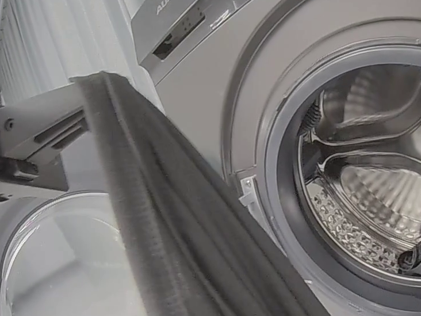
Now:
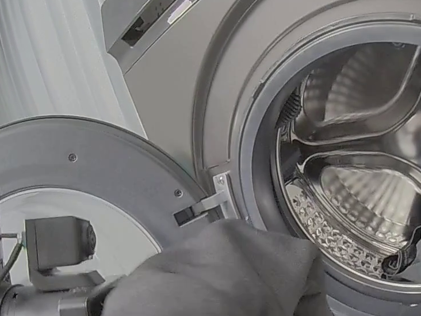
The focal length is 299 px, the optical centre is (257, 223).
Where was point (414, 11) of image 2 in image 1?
[419, 36]
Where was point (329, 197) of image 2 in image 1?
[348, 195]
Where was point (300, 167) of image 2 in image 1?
[321, 166]
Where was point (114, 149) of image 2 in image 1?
hidden
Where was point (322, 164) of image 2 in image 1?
[342, 163]
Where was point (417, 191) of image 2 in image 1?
out of view
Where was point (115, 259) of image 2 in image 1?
hidden
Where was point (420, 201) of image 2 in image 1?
out of view
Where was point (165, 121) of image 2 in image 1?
[195, 129]
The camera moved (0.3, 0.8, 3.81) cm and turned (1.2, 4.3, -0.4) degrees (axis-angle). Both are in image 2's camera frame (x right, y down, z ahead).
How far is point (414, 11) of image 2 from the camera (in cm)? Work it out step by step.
In image 1: (419, 36)
Lens distortion: too large to triangulate
Estimated depth ~ 18.0 cm
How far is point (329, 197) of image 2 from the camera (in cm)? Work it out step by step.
In image 1: (348, 195)
Lens distortion: small
Without the rotation = (348, 195) rotated by (-1.2, -4.3, 0.4) degrees = (324, 202)
Shift in x = 324 - 329 = -5 px, too small to triangulate
Estimated depth ~ 64.1 cm
